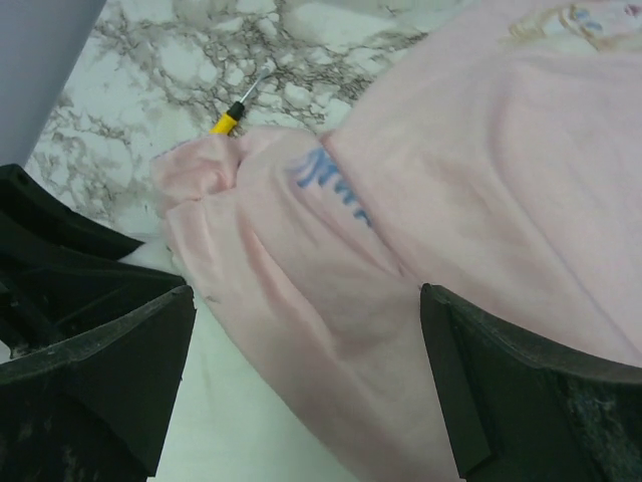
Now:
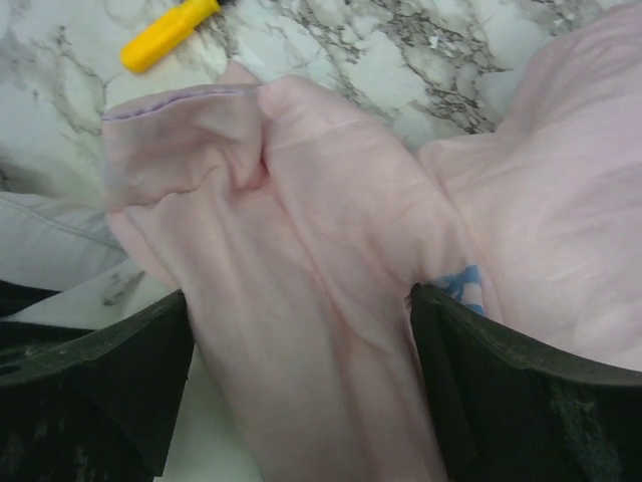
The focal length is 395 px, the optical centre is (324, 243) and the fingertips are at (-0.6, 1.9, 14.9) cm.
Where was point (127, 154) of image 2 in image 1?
[161, 176]
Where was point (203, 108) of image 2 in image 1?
[198, 146]
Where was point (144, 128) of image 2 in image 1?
[167, 161]
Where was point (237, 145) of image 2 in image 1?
[221, 165]
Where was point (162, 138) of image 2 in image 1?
[178, 166]
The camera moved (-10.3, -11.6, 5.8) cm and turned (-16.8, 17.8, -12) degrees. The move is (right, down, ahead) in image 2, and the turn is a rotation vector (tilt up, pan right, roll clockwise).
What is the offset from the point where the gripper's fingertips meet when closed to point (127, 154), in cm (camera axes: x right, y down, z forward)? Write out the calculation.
Match in image 1: (161, 176)
Lens distortion: small
With the camera's turn undone = (161, 176) rotated by (16.8, -17.8, 12) degrees = (-6, -47)
Disparity in y = -47 - 154 = -201 px
Pixels from centre = -47 - 243 = -290 px
Depth = (focal length * move down - pixels from centre * move ahead) / disparity = (395 * (-11.6) - (-290) * 5.8) / (-201) = (-4582 - (-1682)) / (-201) = -2900 / (-201) = 14.4 cm
Right of the camera = (x - centre x) * depth / focal length = (127 - 324) * 14.4 / 395 = -7.2 cm
Down from the camera = (y - centre y) * depth / focal length = (154 - 243) * 14.4 / 395 = -3.2 cm
Offset = (right, down, depth) - fingertips = (-7.2, -3.2, 14.4) - (-0.6, 1.9, 14.9) = (-6.6, -5.1, -0.5) cm
Between the fingers? no
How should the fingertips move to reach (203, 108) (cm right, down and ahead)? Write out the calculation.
Match in image 1: (198, 146)
Lens distortion: small
With the camera's turn undone = (198, 146) rotated by (16.8, -17.8, 12) degrees = (56, -72)
Disparity in y = -72 - 108 = -180 px
Pixels from centre = -72 - 243 = -315 px
Depth = (focal length * move down - pixels from centre * move ahead) / disparity = (395 * (-11.6) - (-315) * 5.8) / (-180) = (-4582 - (-1827)) / (-180) = -2755 / (-180) = 15.3 cm
Right of the camera = (x - centre x) * depth / focal length = (203 - 324) * 15.3 / 395 = -4.7 cm
Down from the camera = (y - centre y) * depth / focal length = (108 - 243) * 15.3 / 395 = -5.2 cm
Offset = (right, down, depth) - fingertips = (-4.7, -5.2, 15.3) - (-0.6, 1.9, 14.9) = (-4.1, -7.1, 0.4) cm
Between the fingers? no
